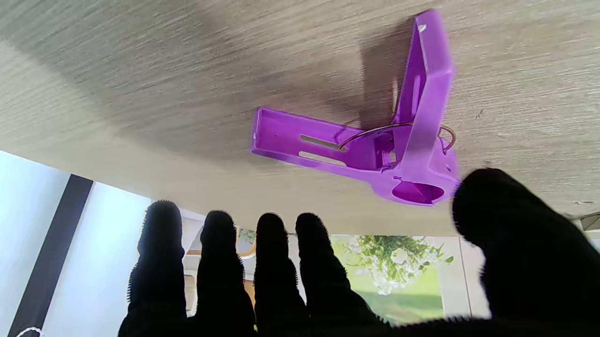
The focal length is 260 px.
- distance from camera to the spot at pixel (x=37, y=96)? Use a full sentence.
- The distance from the camera to the spot at pixel (x=37, y=96) is 0.157 metres.
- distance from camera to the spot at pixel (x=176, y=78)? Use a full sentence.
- The distance from the camera to the spot at pixel (x=176, y=78) is 0.130 metres.
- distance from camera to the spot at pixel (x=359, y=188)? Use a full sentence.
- The distance from the camera to the spot at pixel (x=359, y=188) is 0.268 metres.
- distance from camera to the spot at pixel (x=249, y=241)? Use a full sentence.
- The distance from the camera to the spot at pixel (x=249, y=241) is 0.664 metres.
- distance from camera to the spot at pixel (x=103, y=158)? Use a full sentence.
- The distance from the camera to the spot at pixel (x=103, y=158) is 0.253 metres.
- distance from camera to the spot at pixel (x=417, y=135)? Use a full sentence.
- The distance from the camera to the spot at pixel (x=417, y=135) is 0.108 metres.
